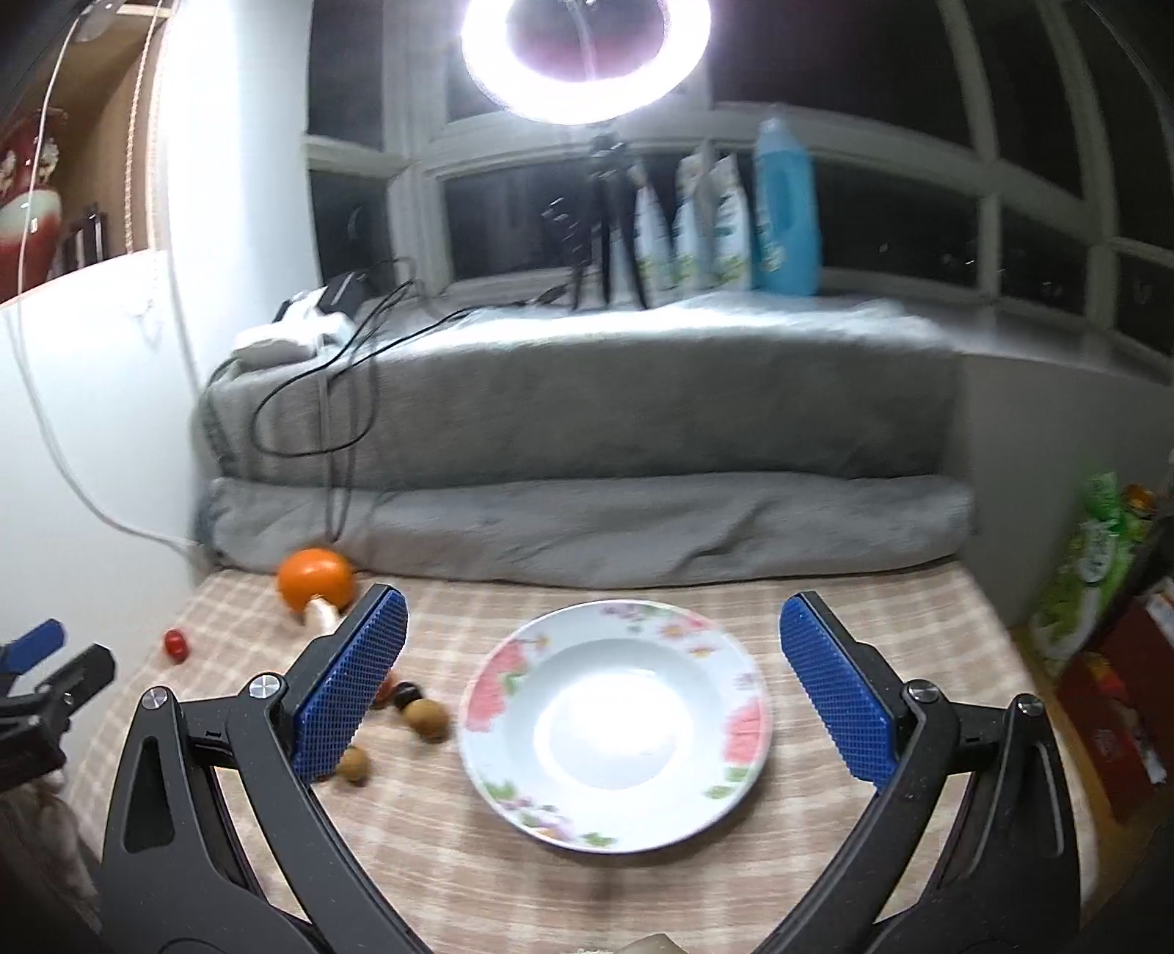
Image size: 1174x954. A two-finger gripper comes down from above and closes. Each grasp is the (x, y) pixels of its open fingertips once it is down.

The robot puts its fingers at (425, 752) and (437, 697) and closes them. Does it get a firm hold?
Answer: Yes

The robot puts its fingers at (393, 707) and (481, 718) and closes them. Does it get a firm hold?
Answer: No

